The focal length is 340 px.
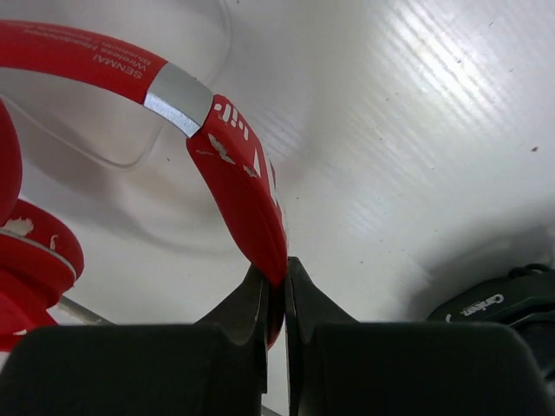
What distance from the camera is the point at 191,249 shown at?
0.822 ft

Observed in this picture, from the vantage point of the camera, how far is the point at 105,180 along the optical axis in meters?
0.225

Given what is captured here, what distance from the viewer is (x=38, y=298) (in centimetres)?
17.4

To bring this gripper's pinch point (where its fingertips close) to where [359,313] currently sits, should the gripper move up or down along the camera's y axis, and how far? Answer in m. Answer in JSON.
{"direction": "down", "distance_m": 0.056}

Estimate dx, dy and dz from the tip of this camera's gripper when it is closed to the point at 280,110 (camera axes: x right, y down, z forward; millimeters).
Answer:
(1, -74, 29)

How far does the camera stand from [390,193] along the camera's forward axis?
0.641ft

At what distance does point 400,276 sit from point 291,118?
0.428 feet

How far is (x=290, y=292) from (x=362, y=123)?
0.106m

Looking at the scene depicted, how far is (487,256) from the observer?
0.210 m

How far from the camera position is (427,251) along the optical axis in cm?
21.5

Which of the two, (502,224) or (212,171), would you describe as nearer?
(212,171)

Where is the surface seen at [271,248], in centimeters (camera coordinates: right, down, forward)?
(-0.4, 1.1, 10.8)

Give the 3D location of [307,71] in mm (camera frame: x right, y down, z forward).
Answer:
(11, -68, 164)

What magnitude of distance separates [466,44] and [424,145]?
0.159 feet

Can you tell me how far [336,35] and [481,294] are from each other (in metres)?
0.159

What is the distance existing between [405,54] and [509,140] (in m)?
0.069

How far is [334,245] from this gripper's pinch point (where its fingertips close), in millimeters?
85

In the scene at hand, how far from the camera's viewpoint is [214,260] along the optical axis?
254mm

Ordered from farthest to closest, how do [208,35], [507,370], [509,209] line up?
[509,209], [208,35], [507,370]

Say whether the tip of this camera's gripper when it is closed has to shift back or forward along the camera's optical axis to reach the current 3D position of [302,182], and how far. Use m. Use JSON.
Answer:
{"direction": "forward", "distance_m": 0.052}

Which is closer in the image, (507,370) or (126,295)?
(507,370)

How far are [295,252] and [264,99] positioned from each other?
4.17 inches

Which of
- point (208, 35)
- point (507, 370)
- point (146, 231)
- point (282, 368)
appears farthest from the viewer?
point (282, 368)

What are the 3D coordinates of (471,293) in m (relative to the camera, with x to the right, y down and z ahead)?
(0.113, 0.049, 0.203)

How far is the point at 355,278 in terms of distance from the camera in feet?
0.787

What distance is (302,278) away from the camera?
11.3cm

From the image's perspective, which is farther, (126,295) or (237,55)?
(126,295)
